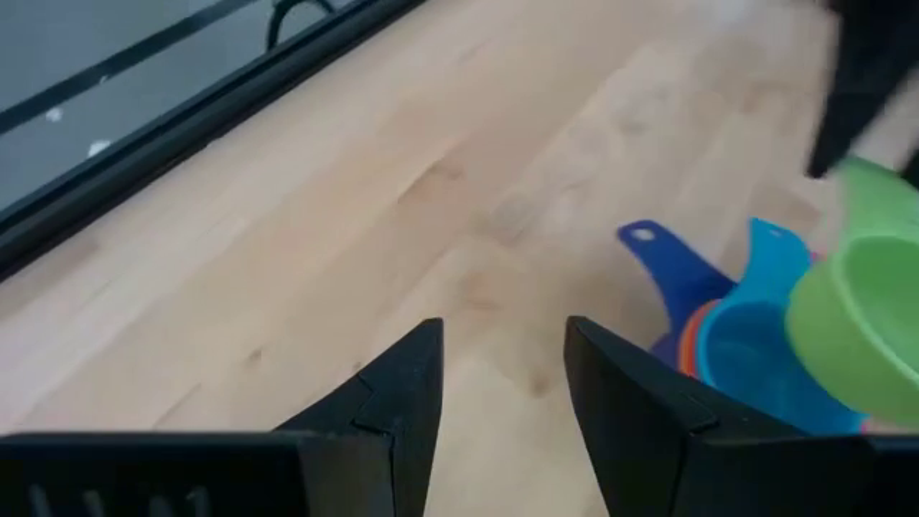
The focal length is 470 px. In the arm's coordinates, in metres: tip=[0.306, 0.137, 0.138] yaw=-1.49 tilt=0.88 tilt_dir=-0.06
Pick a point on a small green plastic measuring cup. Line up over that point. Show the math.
Small green plastic measuring cup: pixel (853, 308)
Where the gripper would land: (438, 441)
Offset right in the image: about 0.105 m
Offset up in the image: about 0.017 m
Image right, in the arm's axes = (cos(yaw), sin(yaw)) = (cos(-1.49), sin(-1.49)) = (0.081, -0.997)
Image up, in the arm's axes = (-sin(yaw), cos(yaw)) = (0.997, 0.081)
Move = offset right * image right + offset up * image up = 0.105 * (0.081, -0.997) + 0.017 * (0.997, 0.081) = (0.025, -0.103) m
New position = tip + move = (0.306, 0.137) + (0.025, -0.103) = (0.331, 0.034) m
Length of the move = sqrt(0.025^2 + (-0.103)^2) = 0.106 m
Lined up to begin with (within 0.02 m)? 0.106 >= 0.02, so no
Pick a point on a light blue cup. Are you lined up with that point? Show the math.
Light blue cup: pixel (748, 365)
Where the gripper would land: (438, 441)
Offset right in the image: about 0.143 m
Offset up in the image: about 0.030 m
Image right, in the arm's axes = (cos(yaw), sin(yaw)) = (cos(-1.49), sin(-1.49)) = (0.081, -0.997)
Image up, in the arm's axes = (-sin(yaw), cos(yaw)) = (0.997, 0.081)
Move = offset right * image right + offset up * image up = 0.143 * (0.081, -0.997) + 0.030 * (0.997, 0.081) = (0.041, -0.140) m
New position = tip + move = (0.306, 0.137) + (0.041, -0.140) = (0.347, -0.003) m
Length of the move = sqrt(0.041^2 + (-0.140)^2) = 0.146 m
Lined up (within 0.02 m)? 0.146 >= 0.02, so no
